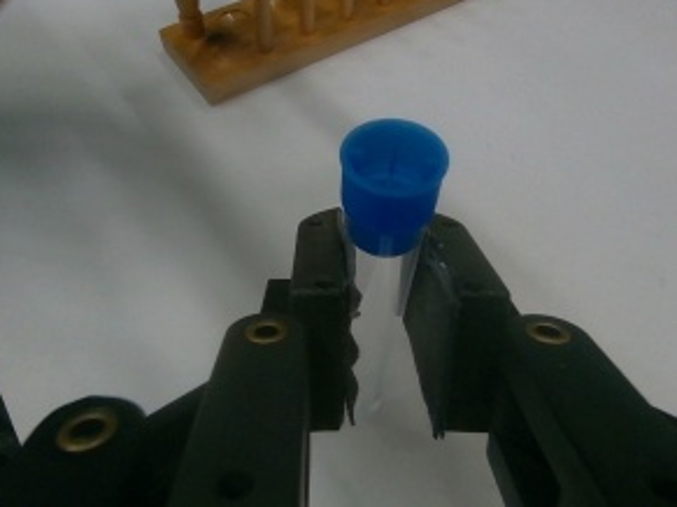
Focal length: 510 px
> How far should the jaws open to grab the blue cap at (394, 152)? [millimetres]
14 millimetres
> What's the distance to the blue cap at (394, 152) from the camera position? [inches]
2.9 inches
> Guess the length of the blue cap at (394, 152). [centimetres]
2.1 centimetres
